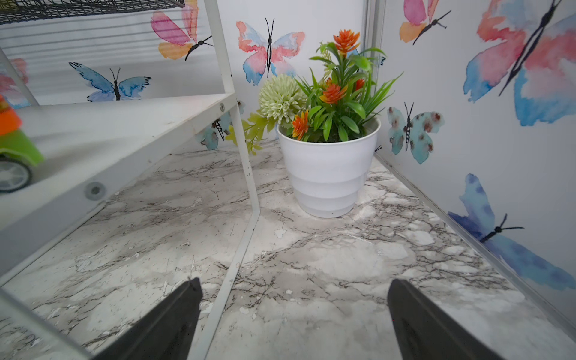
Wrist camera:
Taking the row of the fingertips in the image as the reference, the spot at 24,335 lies below it.
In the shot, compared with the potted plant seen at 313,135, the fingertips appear lower.
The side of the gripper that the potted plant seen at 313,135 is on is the right.
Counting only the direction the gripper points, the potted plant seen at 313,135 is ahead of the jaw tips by 17 cm.
